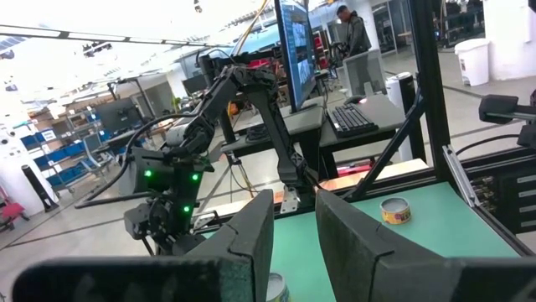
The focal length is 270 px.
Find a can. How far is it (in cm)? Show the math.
Position in the image: (394, 205)
Endpoints: (381, 210), (409, 210)
Span in the image = 409 − 381 = 28 px
Real span ≈ 6.1 cm
Depth = focal length × real span / span in the image = 270 × 6.1 / 28 = 58.8 cm
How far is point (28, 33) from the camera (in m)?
2.912
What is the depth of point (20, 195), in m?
4.881
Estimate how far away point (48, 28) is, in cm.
307.8
